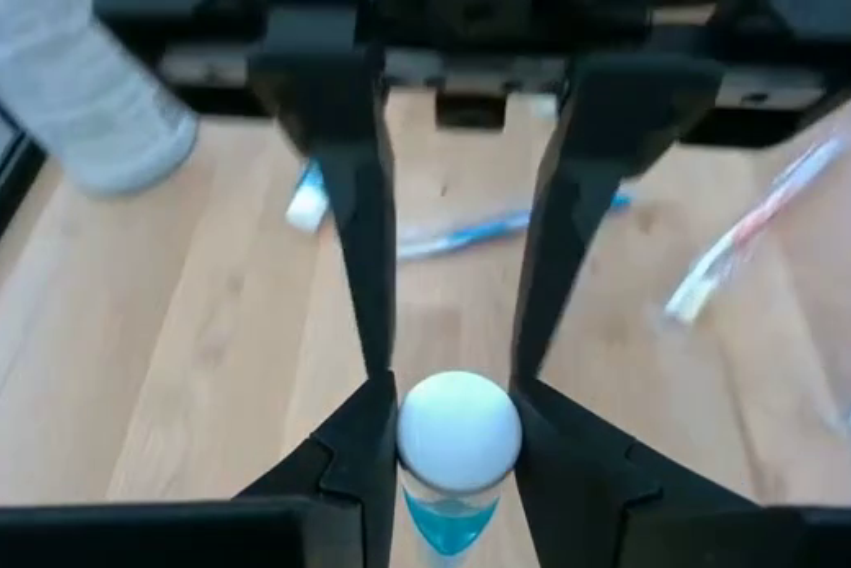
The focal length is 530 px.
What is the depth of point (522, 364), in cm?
12.1
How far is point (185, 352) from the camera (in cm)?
32.1
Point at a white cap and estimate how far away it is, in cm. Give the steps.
Pixel: (457, 419)
Edges: (459, 372), (459, 491)
Apparent span = 491 - 372 = 119 px
Real span ~ 2.0 cm
Distance = focal length * real span / apparent span = 530 * 2.0 / 119 = 8.9 cm
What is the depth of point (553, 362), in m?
0.287
